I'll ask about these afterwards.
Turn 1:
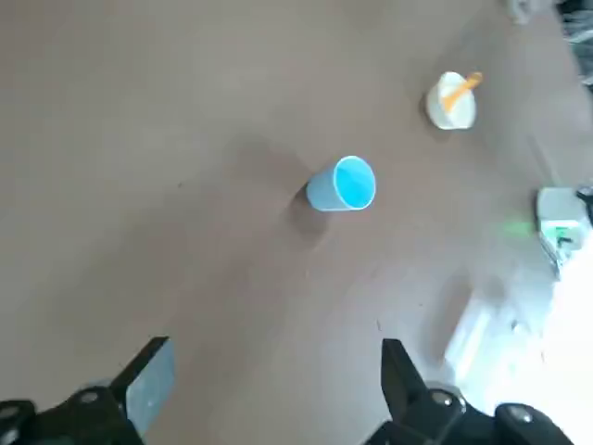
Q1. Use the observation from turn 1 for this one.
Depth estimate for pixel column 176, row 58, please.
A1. The camera is 46.9 cm from pixel column 176, row 58.

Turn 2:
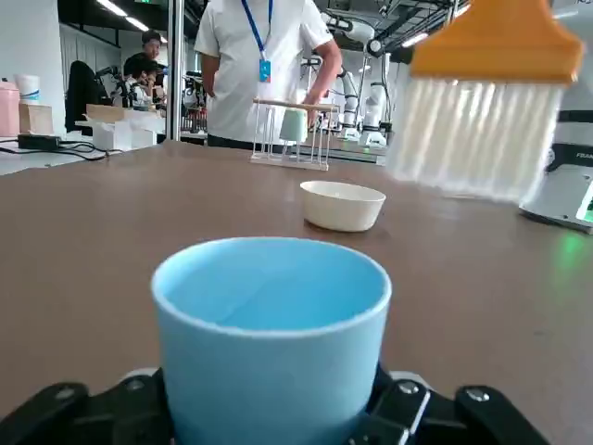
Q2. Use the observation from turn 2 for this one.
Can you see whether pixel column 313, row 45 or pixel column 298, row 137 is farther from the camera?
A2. Pixel column 313, row 45, by depth.

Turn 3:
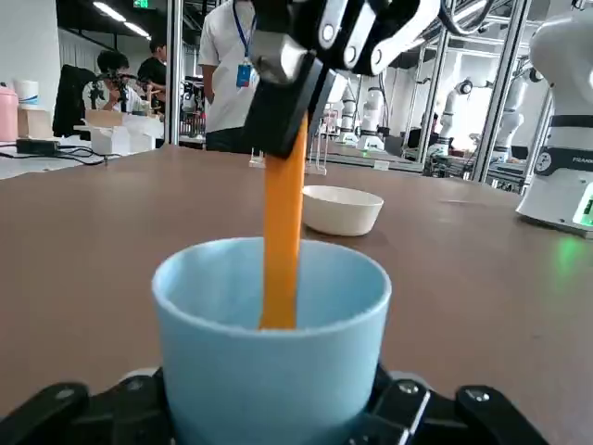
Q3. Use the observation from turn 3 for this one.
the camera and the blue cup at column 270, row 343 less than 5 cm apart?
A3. no

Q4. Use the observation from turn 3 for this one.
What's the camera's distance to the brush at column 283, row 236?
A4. 12.3 cm.

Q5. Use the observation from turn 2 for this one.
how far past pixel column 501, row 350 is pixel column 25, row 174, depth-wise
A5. Approximately 33.3 cm.

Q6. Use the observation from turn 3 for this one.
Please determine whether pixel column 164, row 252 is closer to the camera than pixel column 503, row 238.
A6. yes

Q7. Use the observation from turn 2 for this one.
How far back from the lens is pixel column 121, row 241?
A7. Somewhere near 34.9 cm.

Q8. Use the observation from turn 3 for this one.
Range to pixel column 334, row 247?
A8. About 13.3 cm.

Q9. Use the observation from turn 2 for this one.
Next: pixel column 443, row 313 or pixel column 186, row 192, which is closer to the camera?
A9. Pixel column 443, row 313 is closest.

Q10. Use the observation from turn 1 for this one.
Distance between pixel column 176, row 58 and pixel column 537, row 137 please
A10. About 104.0 cm.

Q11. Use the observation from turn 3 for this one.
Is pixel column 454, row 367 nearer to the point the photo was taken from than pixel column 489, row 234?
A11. yes

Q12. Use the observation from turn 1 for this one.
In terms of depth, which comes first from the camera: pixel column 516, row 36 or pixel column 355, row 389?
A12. Closer: pixel column 355, row 389

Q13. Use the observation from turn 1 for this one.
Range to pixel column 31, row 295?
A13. The camera is 36.0 cm from pixel column 31, row 295.

